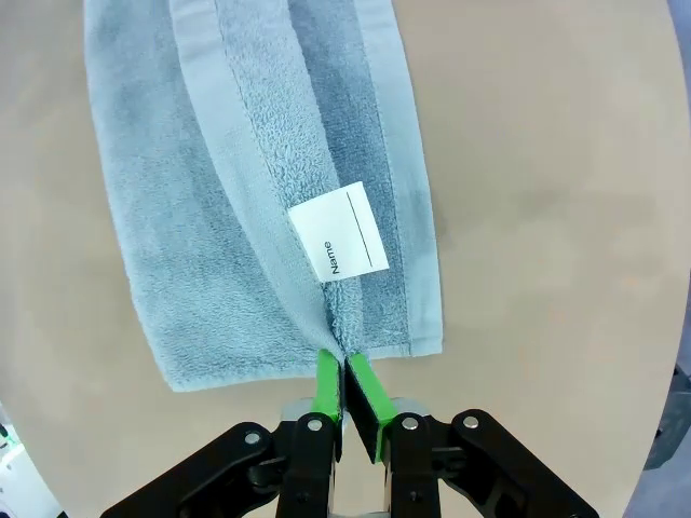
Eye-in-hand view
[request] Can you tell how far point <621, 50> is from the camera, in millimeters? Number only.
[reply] 152
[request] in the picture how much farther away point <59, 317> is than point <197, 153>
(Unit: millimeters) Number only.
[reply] 53
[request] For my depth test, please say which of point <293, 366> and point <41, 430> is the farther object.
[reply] point <41, 430>
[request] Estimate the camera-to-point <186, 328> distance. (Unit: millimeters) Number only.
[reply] 195
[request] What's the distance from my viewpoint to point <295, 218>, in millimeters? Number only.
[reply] 153
